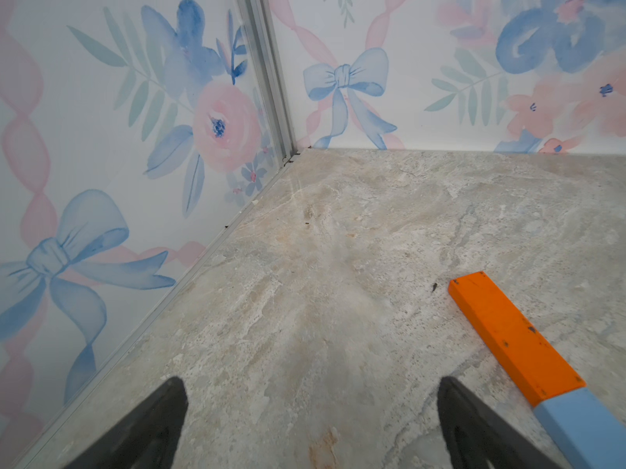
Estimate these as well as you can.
How far does the hand have to reach forward to get level with the blue block @ [593, 431], in inches?
=> 0.7 inches
My fingers vs the orange block @ [512, 337]: how far apart, left to right, in inches?
=> right 5.3 inches
Left or right of the gripper: the blue block @ [593, 431]?
=> right
What's the approach-axis offset to the orange block @ [512, 337] from the fingertips, in inches?
=> 2.6 inches
Using the camera on my hand, how far up or down is the blue block @ [593, 431] from where I point, in inches?
=> down 2.3 inches
